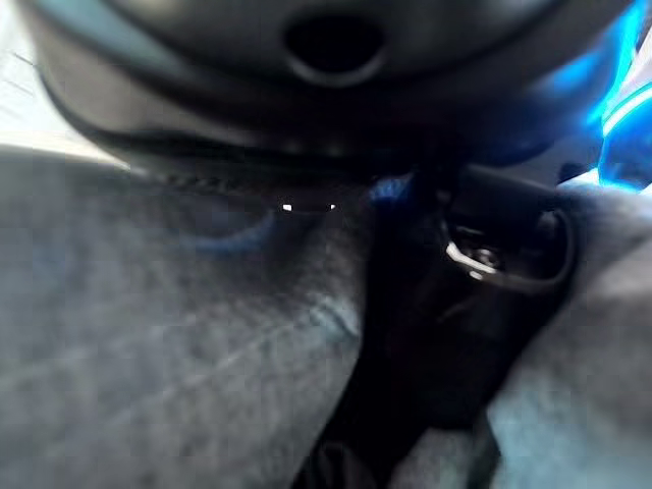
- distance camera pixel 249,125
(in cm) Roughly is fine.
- About 6cm.
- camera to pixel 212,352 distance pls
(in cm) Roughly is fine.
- About 5cm.
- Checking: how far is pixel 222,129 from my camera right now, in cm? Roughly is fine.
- About 6cm.
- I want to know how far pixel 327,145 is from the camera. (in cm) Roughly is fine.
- About 6cm.
